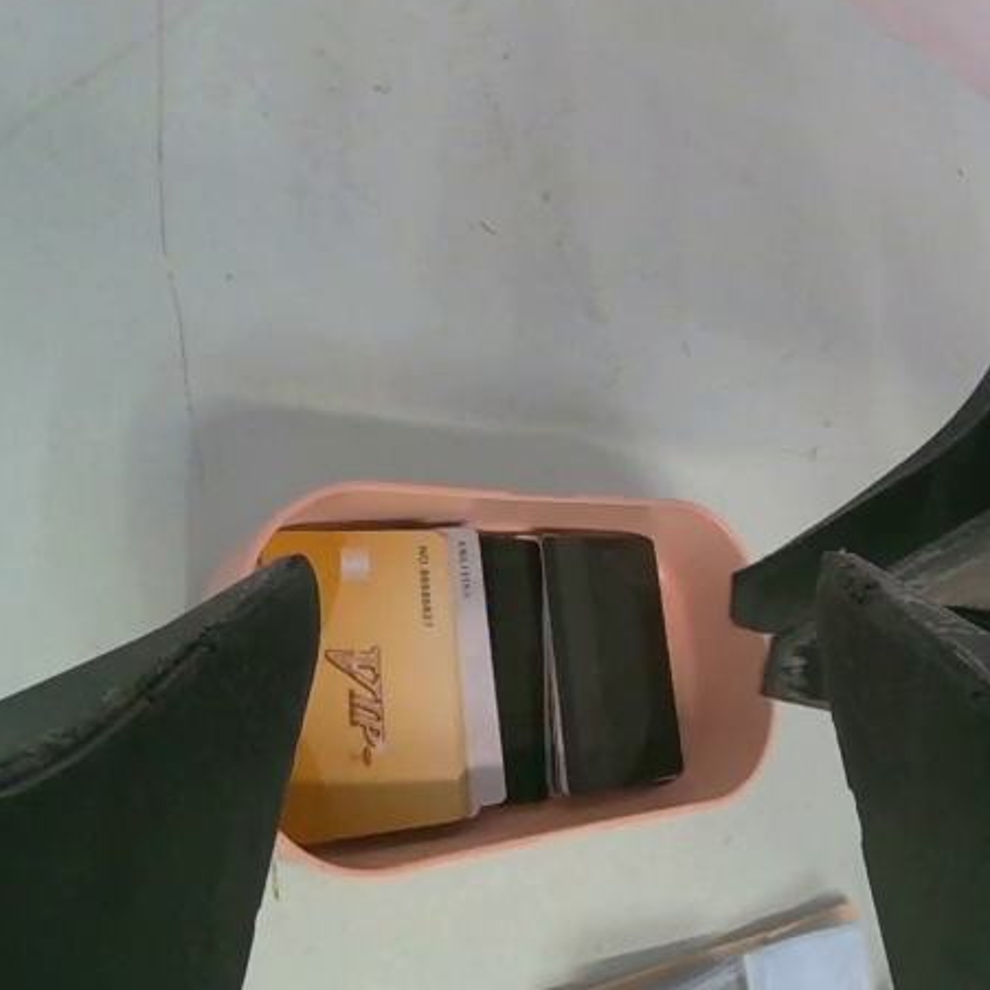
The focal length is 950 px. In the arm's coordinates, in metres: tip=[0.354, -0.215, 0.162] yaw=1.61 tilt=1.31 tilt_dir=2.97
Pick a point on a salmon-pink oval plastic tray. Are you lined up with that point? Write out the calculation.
Salmon-pink oval plastic tray: pixel (716, 650)
Spot straight below the gripper: (231, 684)
Offset right in the image ≈ 0.170 m
Offset up in the image ≈ 0.022 m
Image right, in the arm's axes = (cos(yaw), sin(yaw)) = (cos(1.61), sin(1.61)) = (-0.039, 0.999)
Image up, in the arm's axes = (-sin(yaw), cos(yaw)) = (-0.999, -0.039)
Move = offset right · image right + offset up · image up = 0.170 · (-0.039, 0.999) + 0.022 · (-0.999, -0.039) = (-0.029, 0.169) m
Goal = tip + move = (0.354, -0.215) + (-0.029, 0.169) = (0.325, -0.046) m
Length of the move = √((-0.029)² + 0.169²) = 0.171 m
Lined up (within 0.02 m)? 0.171 ≥ 0.02, so no
